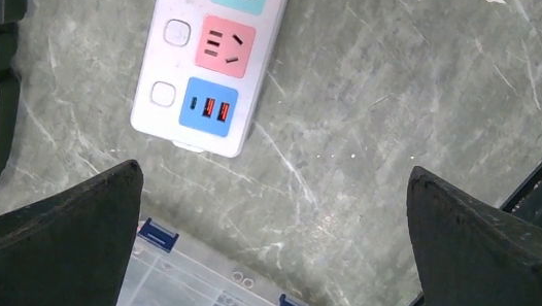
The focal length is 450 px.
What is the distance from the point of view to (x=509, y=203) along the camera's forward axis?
0.339 m

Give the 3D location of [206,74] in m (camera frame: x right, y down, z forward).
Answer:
(-0.042, -0.052, 0.292)

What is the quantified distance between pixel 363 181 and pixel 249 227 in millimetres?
97

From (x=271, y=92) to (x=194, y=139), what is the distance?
65mm

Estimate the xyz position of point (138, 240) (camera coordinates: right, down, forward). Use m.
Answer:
(-0.092, 0.061, 0.320)

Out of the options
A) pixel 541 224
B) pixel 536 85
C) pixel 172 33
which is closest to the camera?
pixel 172 33

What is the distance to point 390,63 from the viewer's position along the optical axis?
0.310 m

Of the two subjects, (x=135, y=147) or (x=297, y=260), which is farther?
(x=297, y=260)

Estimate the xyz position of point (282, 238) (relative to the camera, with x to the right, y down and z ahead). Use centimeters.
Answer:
(1.0, 6.8, 36.1)

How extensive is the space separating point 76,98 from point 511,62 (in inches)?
12.51

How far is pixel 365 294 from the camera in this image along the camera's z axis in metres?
0.373

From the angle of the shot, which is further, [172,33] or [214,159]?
[214,159]

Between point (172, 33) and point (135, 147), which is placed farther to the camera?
point (135, 147)

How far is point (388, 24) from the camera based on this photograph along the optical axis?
30.1 cm

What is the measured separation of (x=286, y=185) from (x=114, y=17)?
176mm

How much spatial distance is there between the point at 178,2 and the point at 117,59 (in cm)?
7.3

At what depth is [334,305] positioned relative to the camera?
0.379 meters

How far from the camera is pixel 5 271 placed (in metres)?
0.082

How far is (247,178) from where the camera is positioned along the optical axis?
0.347 meters

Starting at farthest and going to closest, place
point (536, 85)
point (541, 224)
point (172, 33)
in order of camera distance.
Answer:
point (541, 224) → point (536, 85) → point (172, 33)

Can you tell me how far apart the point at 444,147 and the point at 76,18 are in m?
0.283

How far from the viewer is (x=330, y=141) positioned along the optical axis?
0.332 m

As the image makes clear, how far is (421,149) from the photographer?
0.329m
